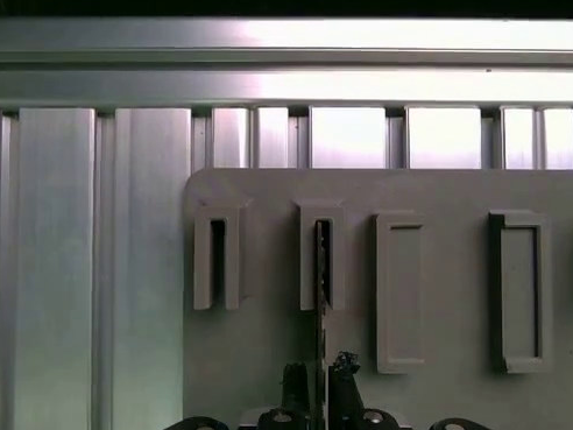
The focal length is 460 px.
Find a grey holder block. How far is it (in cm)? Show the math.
Position in the image: (521, 232)
Edge pixels: (520, 211), (523, 373)
Size in the image = √((523 - 520)² + (373 - 211)²) = 162 px
Actual size ≈ 5.9 cm
Depth = focal length × actual size / size in the image = 460 × 5.9 / 162 = 16.8 cm
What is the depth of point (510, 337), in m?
0.170
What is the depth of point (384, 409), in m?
0.178
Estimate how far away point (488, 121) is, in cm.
19.1
